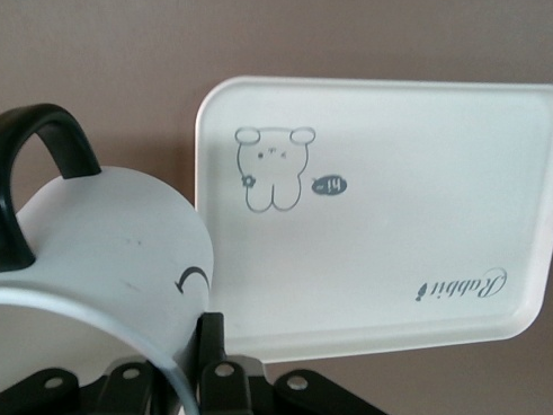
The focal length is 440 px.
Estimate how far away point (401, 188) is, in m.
0.340
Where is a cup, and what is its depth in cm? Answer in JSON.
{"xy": [88, 280], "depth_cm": 11.7}
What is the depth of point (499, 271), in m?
0.374
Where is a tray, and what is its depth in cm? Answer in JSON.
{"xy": [381, 213], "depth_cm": 34.2}
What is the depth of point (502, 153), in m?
0.349
